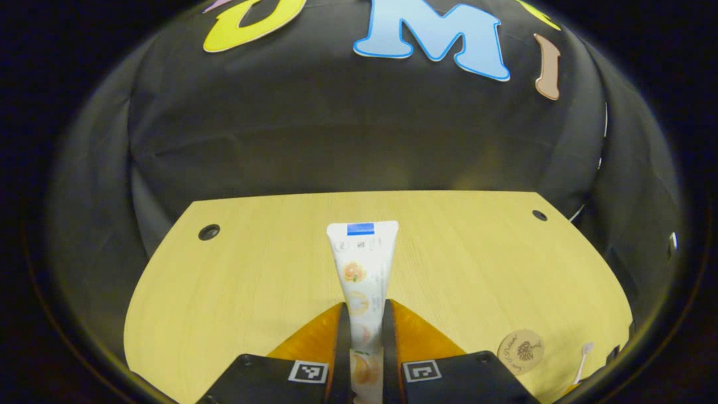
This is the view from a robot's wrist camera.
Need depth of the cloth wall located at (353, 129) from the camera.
0.506 m
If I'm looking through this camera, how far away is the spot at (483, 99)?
0.447 m
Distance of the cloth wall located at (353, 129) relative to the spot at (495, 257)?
0.487 m
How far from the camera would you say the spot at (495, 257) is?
0.380 m
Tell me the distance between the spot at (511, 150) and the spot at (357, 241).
0.716 m
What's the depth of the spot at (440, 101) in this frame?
0.459 m
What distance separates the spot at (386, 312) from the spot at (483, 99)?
0.625 m
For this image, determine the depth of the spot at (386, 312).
0.120 m
